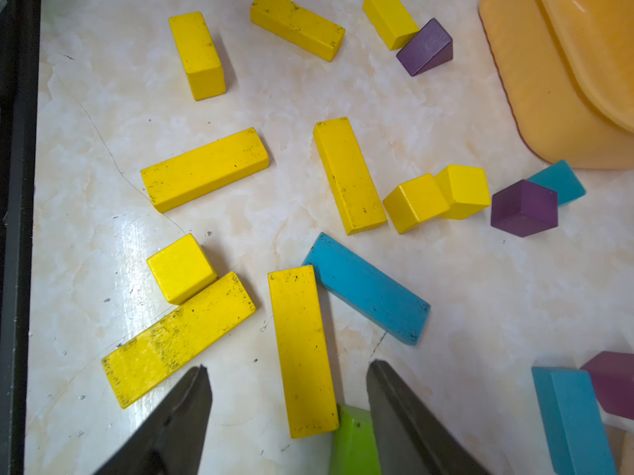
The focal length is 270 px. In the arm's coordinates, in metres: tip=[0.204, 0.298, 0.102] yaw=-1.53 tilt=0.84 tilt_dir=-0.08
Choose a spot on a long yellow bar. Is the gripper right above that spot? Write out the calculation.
Long yellow bar: pixel (298, 328)
Where the gripper would land: (272, 360)
Error right in the image ≈ 0.015 m
Error up in the image ≈ 0.017 m
Image right, in the arm's axes = (cos(yaw), sin(yaw)) = (cos(-1.53), sin(-1.53)) = (0.041, -0.999)
Image up, in the arm's axes = (-sin(yaw), cos(yaw)) = (0.999, 0.041)
Move = error right × image right + error up × image up = 0.015 × (0.041, -0.999) + 0.017 × (0.999, 0.041) = (0.018, -0.014) m
Target = tip + move = (0.204, 0.298) + (0.018, -0.014) = (0.222, 0.284) m
Distance to move = √(0.018² + (-0.014)²) = 0.023 m
Lined up (within 0.02 m)? 0.023 ≥ 0.02, so no
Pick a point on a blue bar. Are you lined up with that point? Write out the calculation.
Blue bar: pixel (367, 288)
Where the gripper would land: (272, 360)
Error right in the image ≈ 0.064 m
Error up in the image ≈ 0.043 m
Image right, in the arm's axes = (cos(yaw), sin(yaw)) = (cos(-1.53), sin(-1.53)) = (0.041, -0.999)
Image up, in the arm's axes = (-sin(yaw), cos(yaw)) = (0.999, 0.041)
Move = error right × image right + error up × image up = 0.064 × (0.041, -0.999) + 0.043 × (0.999, 0.041) = (0.046, -0.062) m
Target = tip + move = (0.204, 0.298) + (0.046, -0.062) = (0.250, 0.236) m
Distance to move = √(0.046² + (-0.062)²) = 0.077 m
Lined up (within 0.02 m)? 0.077 ≥ 0.02, so no
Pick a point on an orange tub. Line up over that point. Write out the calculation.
Orange tub: pixel (560, 123)
Where the gripper would land: (272, 360)
Error right in the image ≈ 0.229 m
Error up in the image ≈ 0.167 m
Image right, in the arm's axes = (cos(yaw), sin(yaw)) = (cos(-1.53), sin(-1.53)) = (0.041, -0.999)
Image up, in the arm's axes = (-sin(yaw), cos(yaw)) = (0.999, 0.041)
Move = error right × image right + error up × image up = 0.229 × (0.041, -0.999) + 0.167 × (0.999, 0.041) = (0.176, -0.222) m
Target = tip + move = (0.204, 0.298) + (0.176, -0.222) = (0.380, 0.076) m
Distance to move = √(0.176² + (-0.222)²) = 0.283 m
Lined up to begin with (within 0.02 m)? 0.283 ≥ 0.02, so no
